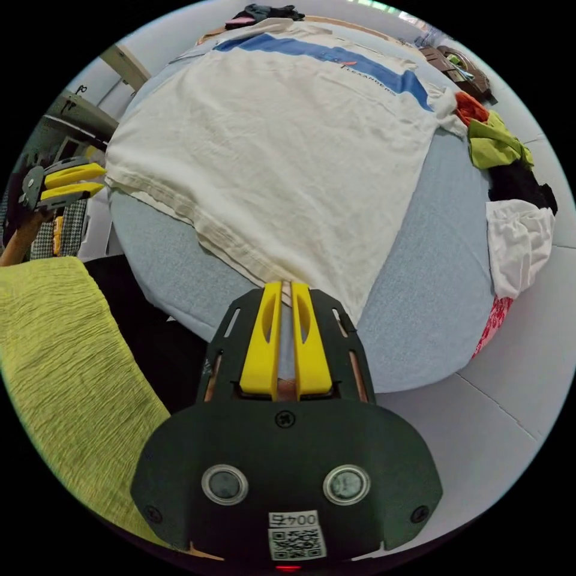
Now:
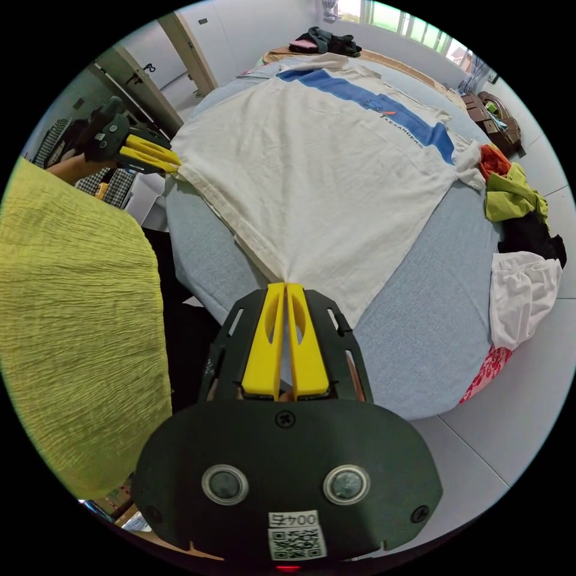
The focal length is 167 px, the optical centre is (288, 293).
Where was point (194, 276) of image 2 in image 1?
[163, 296]
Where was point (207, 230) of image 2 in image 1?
[161, 238]
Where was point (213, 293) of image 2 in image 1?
[190, 310]
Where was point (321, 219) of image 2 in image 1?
[297, 190]
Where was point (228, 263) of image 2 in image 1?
[195, 271]
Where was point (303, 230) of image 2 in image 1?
[277, 208]
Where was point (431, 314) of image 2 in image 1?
[437, 278]
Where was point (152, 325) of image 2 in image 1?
[132, 380]
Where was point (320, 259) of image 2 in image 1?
[306, 240]
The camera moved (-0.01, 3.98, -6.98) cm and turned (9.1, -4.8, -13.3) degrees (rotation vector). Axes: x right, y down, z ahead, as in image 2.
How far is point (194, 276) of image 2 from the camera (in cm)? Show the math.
In image 1: (163, 296)
Lens distortion: too large to triangulate
Depth ≈ 39.4 cm
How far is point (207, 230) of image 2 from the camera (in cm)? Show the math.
In image 1: (161, 238)
Lens distortion: too large to triangulate
Depth ≈ 38.3 cm
